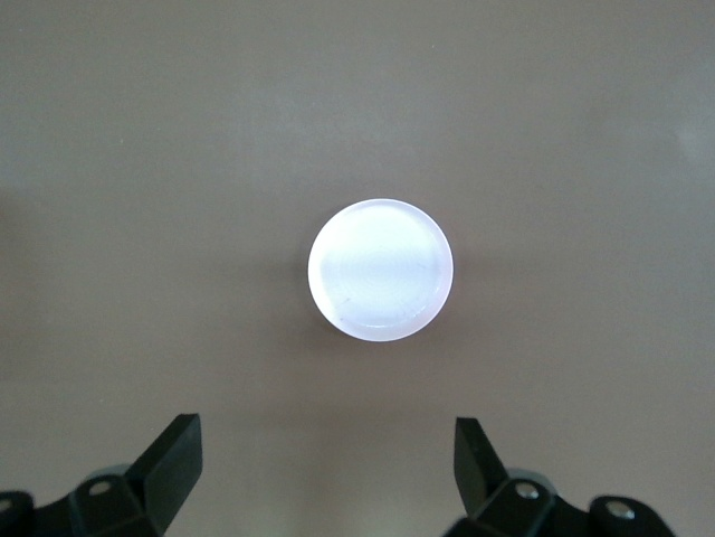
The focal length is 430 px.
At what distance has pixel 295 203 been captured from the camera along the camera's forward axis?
0.550 m

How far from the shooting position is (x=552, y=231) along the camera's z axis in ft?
1.856

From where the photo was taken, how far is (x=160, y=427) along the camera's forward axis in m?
0.600

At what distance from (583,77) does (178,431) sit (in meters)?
0.594

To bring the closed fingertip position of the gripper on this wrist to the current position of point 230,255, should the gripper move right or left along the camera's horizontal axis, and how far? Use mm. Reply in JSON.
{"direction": "left", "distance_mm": 157}

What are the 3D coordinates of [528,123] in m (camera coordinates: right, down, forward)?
(0.212, -0.184, 0.540)

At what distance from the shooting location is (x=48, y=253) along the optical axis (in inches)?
21.72

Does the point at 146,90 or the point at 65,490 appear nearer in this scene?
the point at 146,90

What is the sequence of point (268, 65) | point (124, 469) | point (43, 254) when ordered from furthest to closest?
point (124, 469) → point (43, 254) → point (268, 65)

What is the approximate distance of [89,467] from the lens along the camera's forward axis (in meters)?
0.608

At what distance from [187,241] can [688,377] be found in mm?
718

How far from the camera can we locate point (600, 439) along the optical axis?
622 millimetres

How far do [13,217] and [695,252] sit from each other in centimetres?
89.3

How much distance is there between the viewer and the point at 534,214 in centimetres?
56.1

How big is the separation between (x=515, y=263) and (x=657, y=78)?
285mm

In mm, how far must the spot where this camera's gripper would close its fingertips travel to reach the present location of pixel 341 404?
456

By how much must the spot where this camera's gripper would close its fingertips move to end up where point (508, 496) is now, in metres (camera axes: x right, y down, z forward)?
(0.047, -0.005, -0.061)

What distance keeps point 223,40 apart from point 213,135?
4.37 inches

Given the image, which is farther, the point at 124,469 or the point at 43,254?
the point at 124,469

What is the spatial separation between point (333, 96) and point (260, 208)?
0.165 m

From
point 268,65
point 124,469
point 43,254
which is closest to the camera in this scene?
point 268,65

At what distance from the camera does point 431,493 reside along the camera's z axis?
630 millimetres

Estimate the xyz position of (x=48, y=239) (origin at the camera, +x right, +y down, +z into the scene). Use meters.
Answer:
(-0.399, -0.039, 0.549)

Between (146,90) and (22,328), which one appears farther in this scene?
(22,328)

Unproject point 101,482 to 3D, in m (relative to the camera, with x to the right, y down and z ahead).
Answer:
(-0.069, 0.056, 0.114)

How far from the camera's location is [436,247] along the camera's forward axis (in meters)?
0.558

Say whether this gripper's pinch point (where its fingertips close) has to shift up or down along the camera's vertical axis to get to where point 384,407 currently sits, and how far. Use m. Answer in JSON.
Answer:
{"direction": "down", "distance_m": 0.132}
